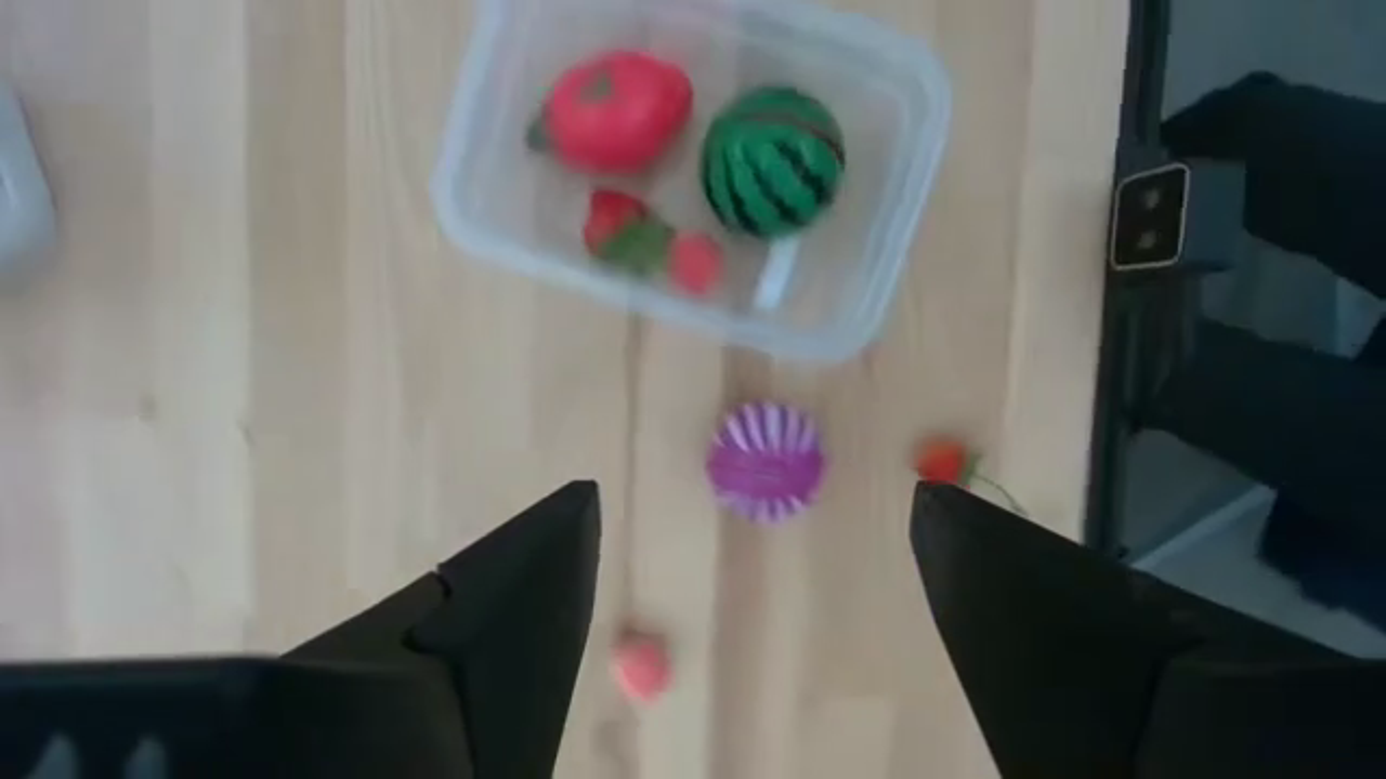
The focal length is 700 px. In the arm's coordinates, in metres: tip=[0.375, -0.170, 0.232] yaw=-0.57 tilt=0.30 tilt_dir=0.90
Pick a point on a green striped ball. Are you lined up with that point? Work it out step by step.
Green striped ball: at (774, 159)
Where the gripper would land: (705, 412)
Error right in the image ≈ 0.026 m
Error up in the image ≈ 0.108 m
Image right, in the arm's axes = (cos(yaw), sin(yaw)) = (cos(-0.57), sin(-0.57)) = (0.842, -0.540)
Image up, in the arm's axes = (-sin(yaw), cos(yaw)) = (0.540, 0.842)
Move = error right × image right + error up × image up = 0.026 × (0.842, -0.540) + 0.108 × (0.540, 0.842) = (0.080, 0.077) m
New position = tip + move = (0.375, -0.170) + (0.080, 0.077) = (0.455, -0.093) m
Distance to move = √(0.080² + 0.077²) = 0.111 m
Lined up (within 0.02 m)? 0.111 ≥ 0.02, so no
